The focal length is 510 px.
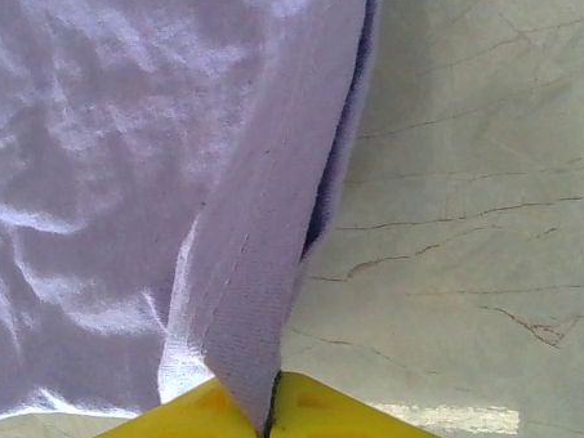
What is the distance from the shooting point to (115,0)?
167 mm

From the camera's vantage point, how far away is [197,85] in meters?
0.163

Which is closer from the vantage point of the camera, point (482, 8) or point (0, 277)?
point (482, 8)

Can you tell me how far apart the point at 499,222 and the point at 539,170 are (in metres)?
0.016

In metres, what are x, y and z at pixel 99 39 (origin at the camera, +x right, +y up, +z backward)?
(-0.068, 0.063, -0.173)

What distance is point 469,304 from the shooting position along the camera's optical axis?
14.6 centimetres

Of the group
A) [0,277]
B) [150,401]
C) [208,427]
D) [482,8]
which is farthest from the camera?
[0,277]

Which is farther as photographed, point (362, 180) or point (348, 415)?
point (362, 180)

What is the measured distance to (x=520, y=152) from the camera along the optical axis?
135 mm

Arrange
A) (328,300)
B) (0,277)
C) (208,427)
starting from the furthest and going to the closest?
1. (0,277)
2. (328,300)
3. (208,427)

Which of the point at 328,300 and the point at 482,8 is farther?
the point at 328,300

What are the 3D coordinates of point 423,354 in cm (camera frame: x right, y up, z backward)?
(3.9, -4.0, -15.3)

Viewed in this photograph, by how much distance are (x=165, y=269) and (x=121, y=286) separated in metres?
0.021

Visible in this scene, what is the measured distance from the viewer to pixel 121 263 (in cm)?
18.3

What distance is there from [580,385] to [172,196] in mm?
133

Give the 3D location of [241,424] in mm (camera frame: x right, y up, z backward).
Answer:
(-7, -29, -72)

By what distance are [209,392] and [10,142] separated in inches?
6.47

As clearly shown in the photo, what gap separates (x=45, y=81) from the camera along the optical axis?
0.185m

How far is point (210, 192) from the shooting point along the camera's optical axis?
15.4 cm

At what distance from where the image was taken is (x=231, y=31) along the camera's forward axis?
0.156 m

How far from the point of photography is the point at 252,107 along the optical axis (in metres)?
0.154

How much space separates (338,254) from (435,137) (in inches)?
1.75

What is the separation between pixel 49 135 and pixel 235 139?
82 mm
